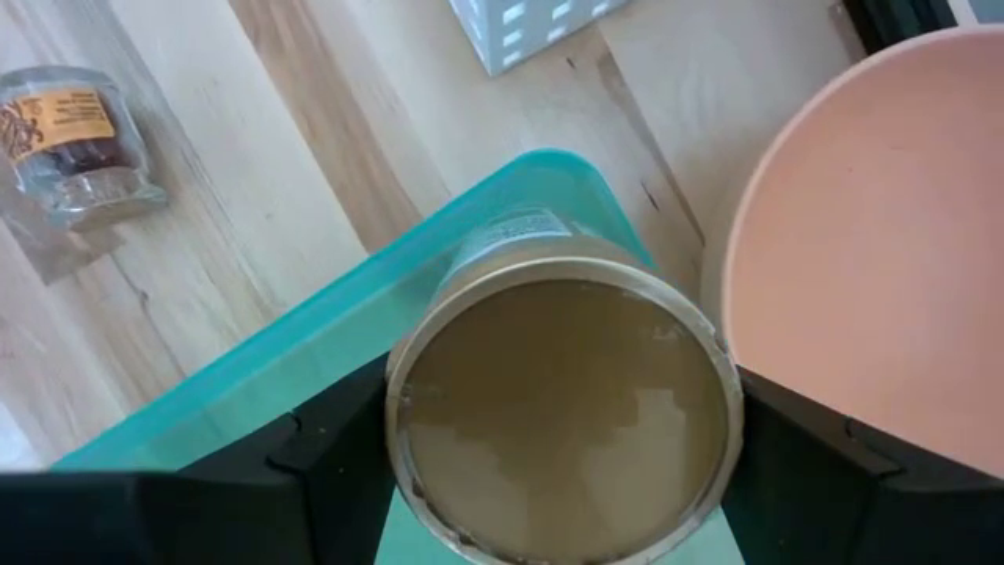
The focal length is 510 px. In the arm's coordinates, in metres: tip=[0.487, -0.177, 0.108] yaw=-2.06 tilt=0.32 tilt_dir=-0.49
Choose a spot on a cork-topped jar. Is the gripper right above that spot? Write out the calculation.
Cork-topped jar: at (71, 140)
Going straight down, the gripper lands at: (552, 372)
Error right in the image ≈ -0.166 m
Error up in the image ≈ 0.067 m
Image right, in the arm's axes = (cos(yaw), sin(yaw)) = (cos(-2.06), sin(-2.06)) = (-0.470, -0.883)
Image up, in the arm's axes = (-sin(yaw), cos(yaw)) = (0.883, -0.470)
Move = error right × image right + error up × image up = -0.166 × (-0.470, -0.883) + 0.067 × (0.883, -0.470) = (0.137, 0.115) m
Target = tip + move = (0.487, -0.177) + (0.137, 0.115) = (0.624, -0.062) m
Distance to move = √(0.137² + 0.115²) = 0.179 m
Lined up (within 0.02 m)? 0.179 ≥ 0.02, so no
